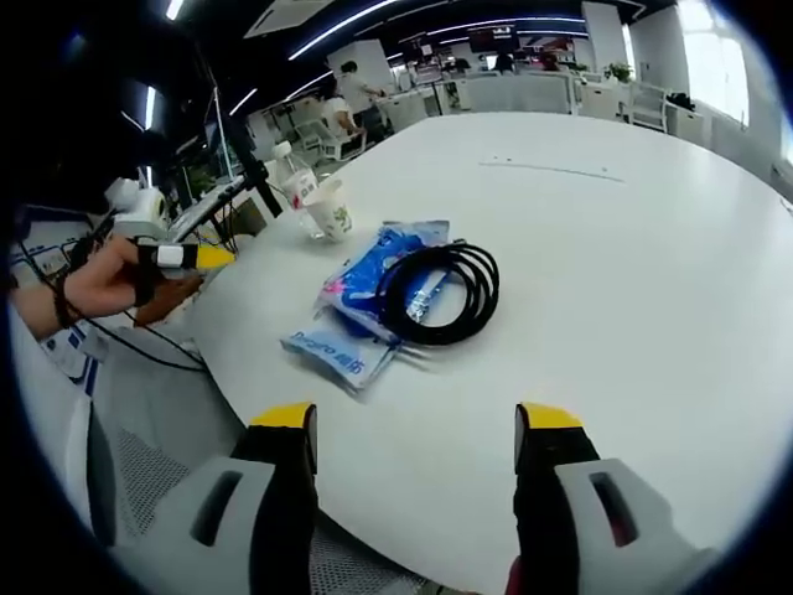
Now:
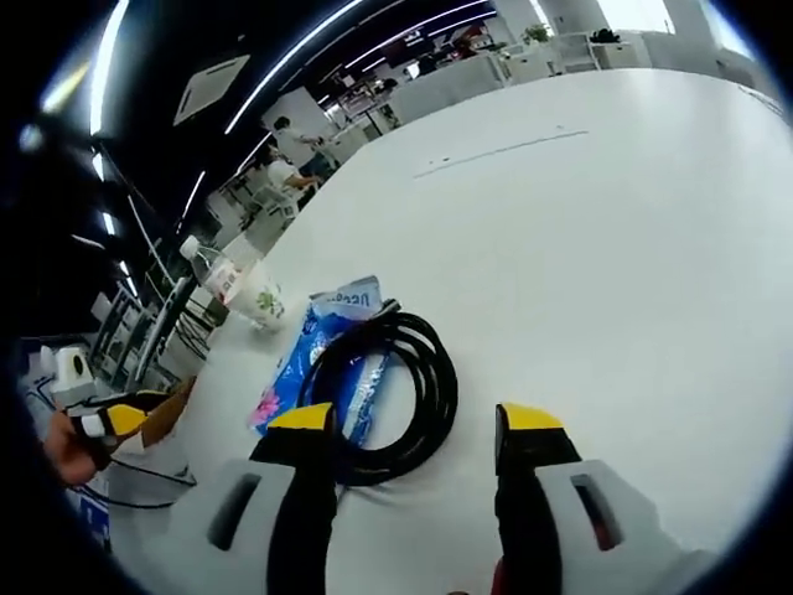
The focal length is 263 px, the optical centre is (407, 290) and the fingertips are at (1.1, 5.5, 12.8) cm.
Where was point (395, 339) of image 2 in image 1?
[459, 261]
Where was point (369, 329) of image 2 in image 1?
[439, 253]
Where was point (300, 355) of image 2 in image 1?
[373, 259]
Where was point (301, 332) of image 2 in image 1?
[376, 244]
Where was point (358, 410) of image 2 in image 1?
[419, 304]
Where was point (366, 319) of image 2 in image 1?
[439, 245]
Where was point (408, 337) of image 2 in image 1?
[469, 263]
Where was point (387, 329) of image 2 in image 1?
[453, 254]
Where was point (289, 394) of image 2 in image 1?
[360, 284]
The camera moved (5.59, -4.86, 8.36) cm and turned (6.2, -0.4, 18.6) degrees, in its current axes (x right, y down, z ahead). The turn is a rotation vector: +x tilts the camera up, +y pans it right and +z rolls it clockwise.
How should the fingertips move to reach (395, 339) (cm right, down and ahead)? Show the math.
In image 1: (459, 261)
Lens distortion: small
Corrected for the turn = (459, 261) rotated by (-6.2, 0.4, -18.6) degrees = (453, 274)
Disparity in y = 274 - 339 = -65 px
Pixels from centre = 274 - 290 = -16 px
Depth = (focal length · move down - pixels from centre · move ahead) / disparity = (263 · (-4.86) - (-16) · 8.36) / (-65) = (-1278.18 - (-133.76)) / (-65) = -1144.42 / (-65) = 17.6 cm
Right of the camera = (x - centre x) · depth / focal length = (395 - 407) · 17.6 / 263 = -0.8 cm
Down from the camera = (y - centre y) · depth / focal length = (339 - 290) · 17.6 / 263 = 3.3 cm
Offset = (right, down, depth) - fingertips = (-0.8, 3.3, 17.6) - (1.1, 5.5, 12.8) = (-1.9, -2.2, 4.8) cm
Would closing now pinch that exact spot? no
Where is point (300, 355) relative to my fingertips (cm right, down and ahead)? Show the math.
In image 1: (373, 259)
Lens distortion: too large to triangulate
Depth by eye ≈ 21.8 cm
Right of the camera ≈ -9.6 cm
Down from the camera ≈ 5.8 cm
Offset = (right, down, depth) - fingertips = (-9.6, 5.8, 21.8) - (1.1, 5.5, 12.8) = (-10.7, 0.3, 9.0) cm
Would closing now pinch that exact spot? no
